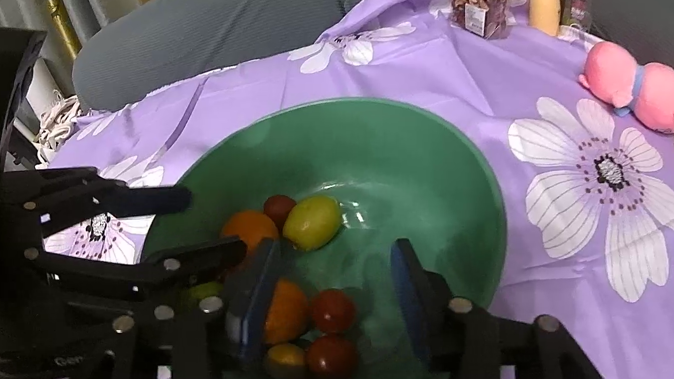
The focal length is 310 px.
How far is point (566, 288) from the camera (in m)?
0.155
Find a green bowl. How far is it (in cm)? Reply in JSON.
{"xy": [400, 170], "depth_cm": 21.9}
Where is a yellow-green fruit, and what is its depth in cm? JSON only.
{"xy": [311, 225], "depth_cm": 20.6}
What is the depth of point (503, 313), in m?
0.159
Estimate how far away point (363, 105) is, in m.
0.213
